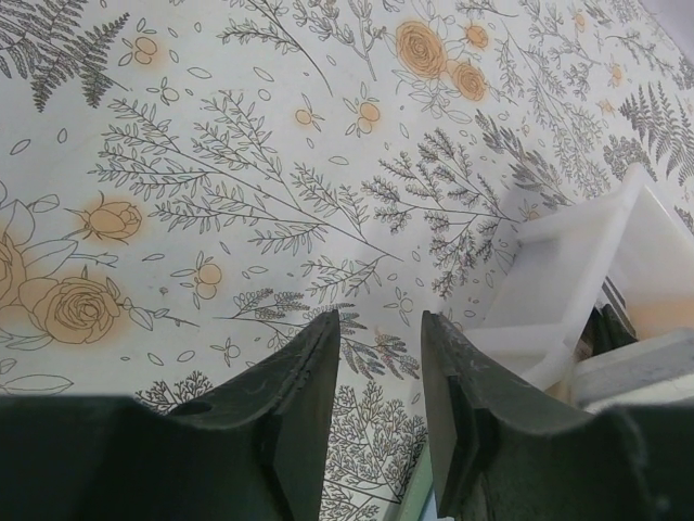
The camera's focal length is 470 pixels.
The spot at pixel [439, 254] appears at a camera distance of 0.276 metres.
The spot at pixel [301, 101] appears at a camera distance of 0.253 metres.
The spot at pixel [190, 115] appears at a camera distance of 0.226 metres.
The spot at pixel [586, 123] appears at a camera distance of 0.362 metres.
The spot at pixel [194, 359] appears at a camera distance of 0.208 metres.
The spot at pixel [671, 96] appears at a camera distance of 0.434 metres.
